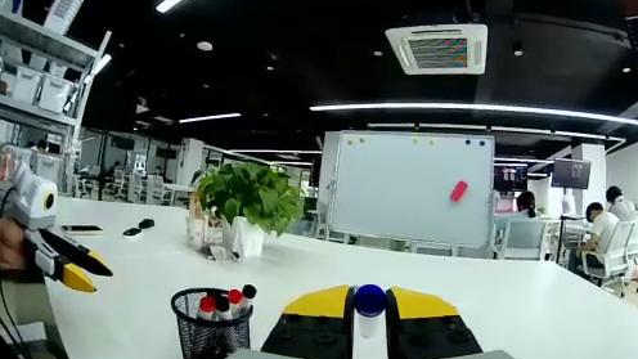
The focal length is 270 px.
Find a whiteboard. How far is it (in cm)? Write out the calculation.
Position in the image: (410, 187)
Opposite edges: (404, 242), (409, 132)
Size in pixels = √((409 − 404)² + (242 − 132)²) = 110 px
Physical size ≈ 60.6 cm
Distance from the camera = focal length × physical size / size in pixels = 270 × 60.6 / 110 = 148.7 cm
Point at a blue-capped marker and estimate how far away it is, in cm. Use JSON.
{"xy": [369, 301], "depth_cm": 10.6}
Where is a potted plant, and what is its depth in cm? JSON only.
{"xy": [250, 197], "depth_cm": 74.6}
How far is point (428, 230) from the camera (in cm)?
138.6
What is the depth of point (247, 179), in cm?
76.4
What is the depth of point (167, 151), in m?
5.137
